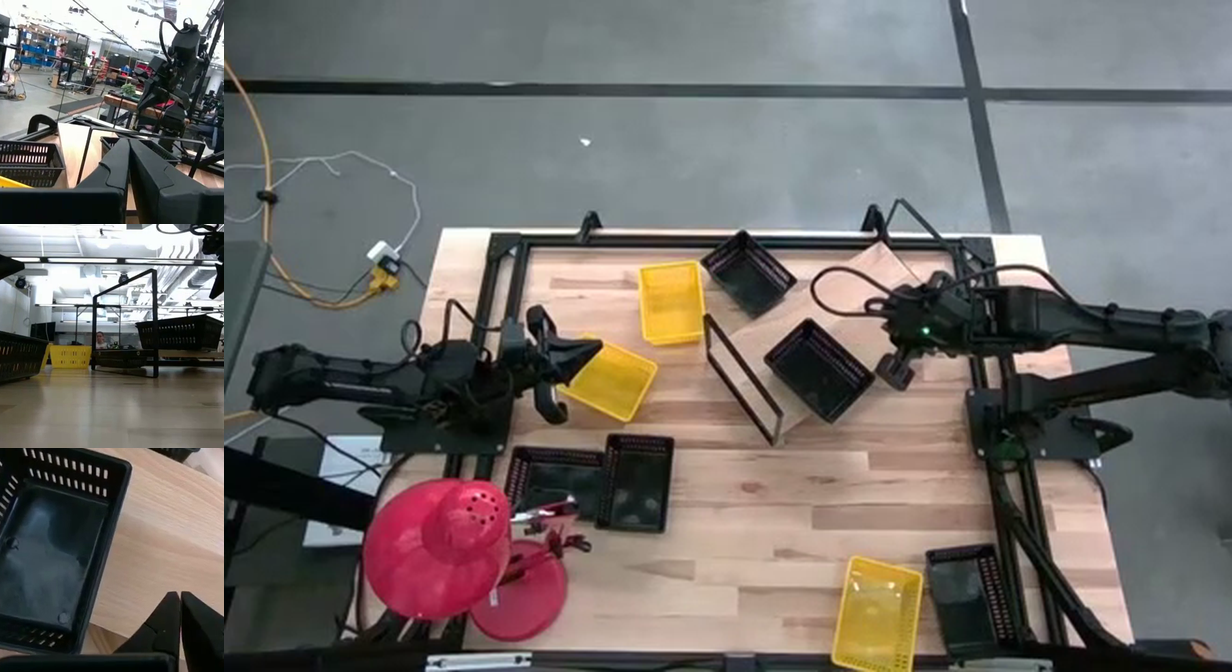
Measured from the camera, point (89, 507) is 0.27 m away.
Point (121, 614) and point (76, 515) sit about 0.11 m from each other.
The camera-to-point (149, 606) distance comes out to 0.24 m.
